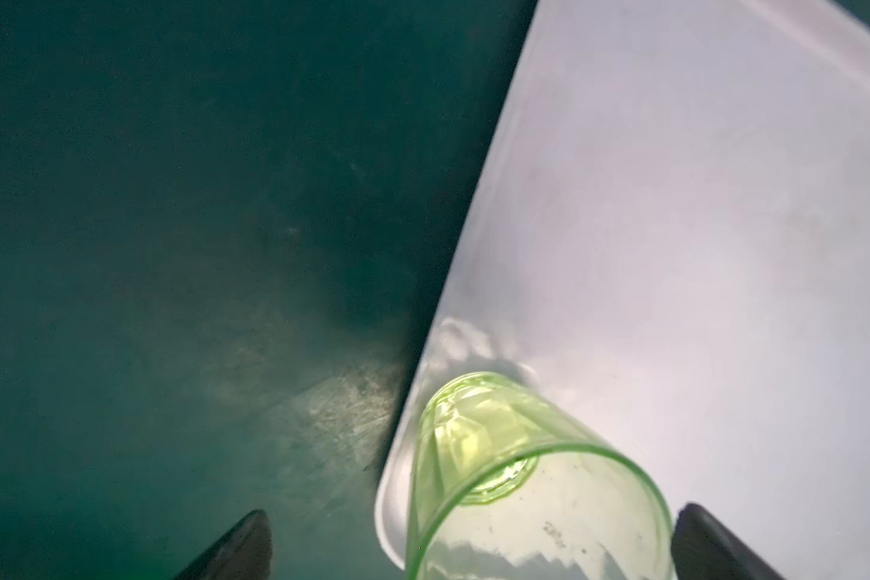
[request] to reach the tray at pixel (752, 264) the gripper should move how much each direction in its frame
[inches] Number only. Count right and up and forward as positive.
[reply] [+5.3, +0.5, +4.4]
